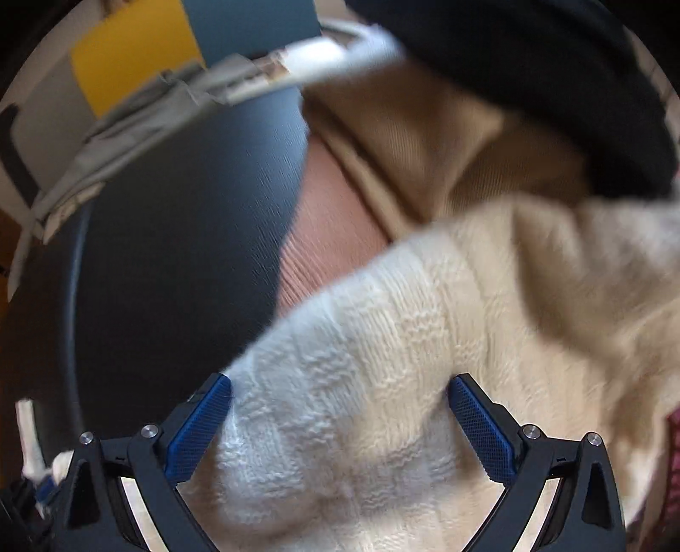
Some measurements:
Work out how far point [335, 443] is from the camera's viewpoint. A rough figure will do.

about 0.09 m

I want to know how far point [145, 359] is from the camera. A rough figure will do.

about 0.12 m

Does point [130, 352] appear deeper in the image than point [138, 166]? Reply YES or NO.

NO

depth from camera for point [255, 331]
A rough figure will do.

about 0.12 m

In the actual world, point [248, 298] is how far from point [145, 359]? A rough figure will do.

about 0.08 m

